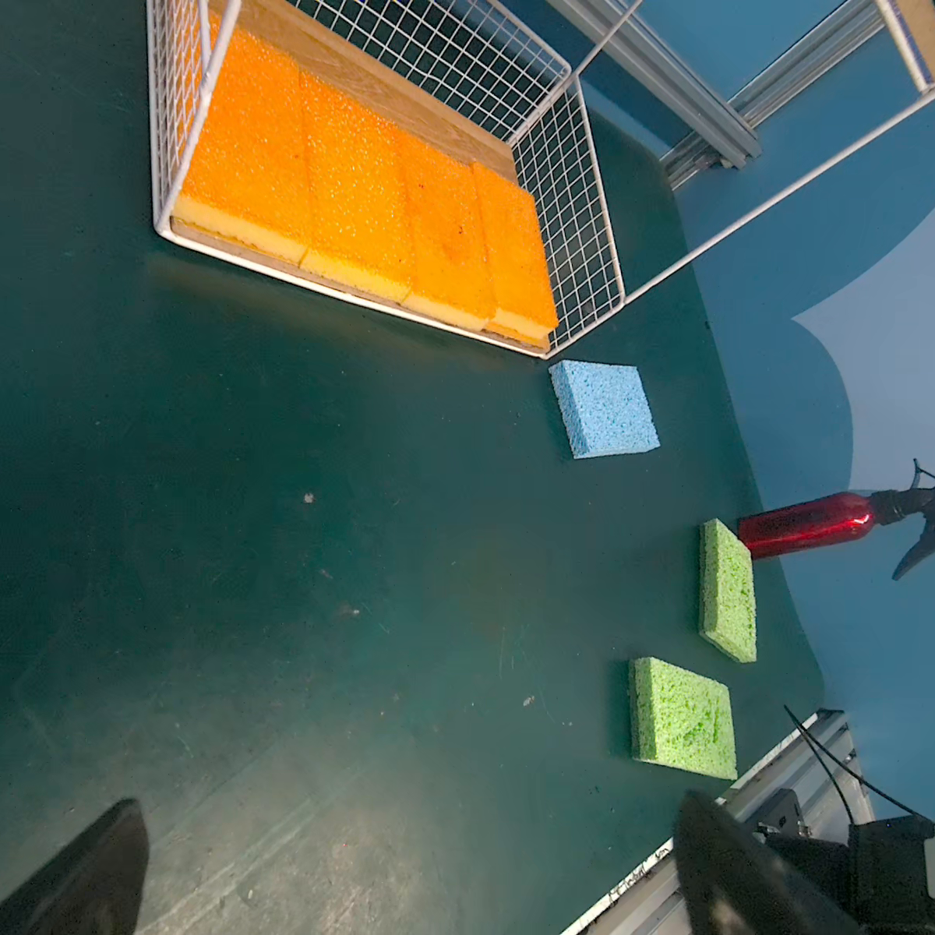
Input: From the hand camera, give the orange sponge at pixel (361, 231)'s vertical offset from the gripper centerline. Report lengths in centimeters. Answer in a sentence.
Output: In the tool frame, the orange sponge at pixel (361, 231)'s up/down displacement from the approach line is 9.1 centimetres up.
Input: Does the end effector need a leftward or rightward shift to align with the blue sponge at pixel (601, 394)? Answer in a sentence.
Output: Relative to the end effector, the blue sponge at pixel (601, 394) falls on the right.
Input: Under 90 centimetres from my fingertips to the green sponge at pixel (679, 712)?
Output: Yes.
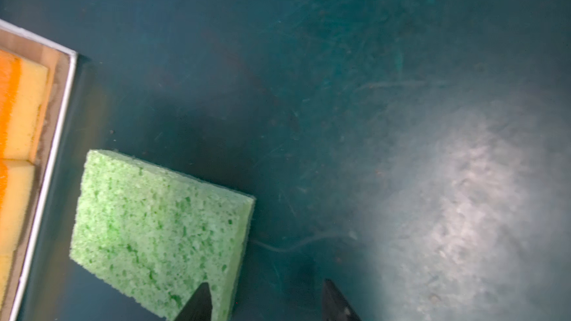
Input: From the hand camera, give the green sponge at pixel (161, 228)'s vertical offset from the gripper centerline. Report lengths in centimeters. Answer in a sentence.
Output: In the tool frame, the green sponge at pixel (161, 228)'s up/down displacement from the approach line is 1.0 centimetres up.
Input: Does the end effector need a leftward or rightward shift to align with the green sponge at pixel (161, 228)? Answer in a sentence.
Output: Relative to the end effector, the green sponge at pixel (161, 228) falls on the left.
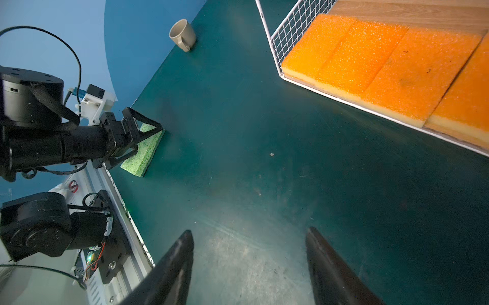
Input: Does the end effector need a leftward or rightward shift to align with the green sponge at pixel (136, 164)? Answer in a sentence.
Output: Relative to the end effector, the green sponge at pixel (136, 164) falls on the left.
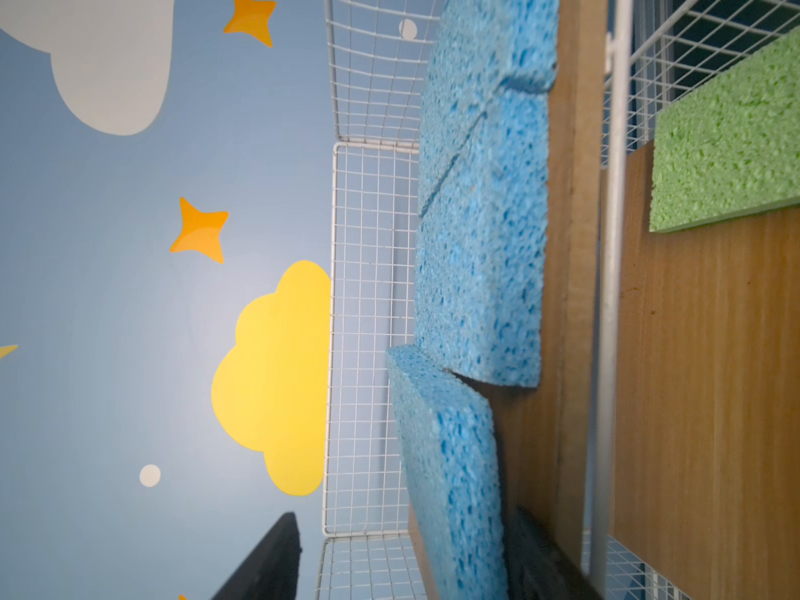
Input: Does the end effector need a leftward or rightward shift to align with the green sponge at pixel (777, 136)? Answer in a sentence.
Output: Relative to the end effector, the green sponge at pixel (777, 136) falls on the right.
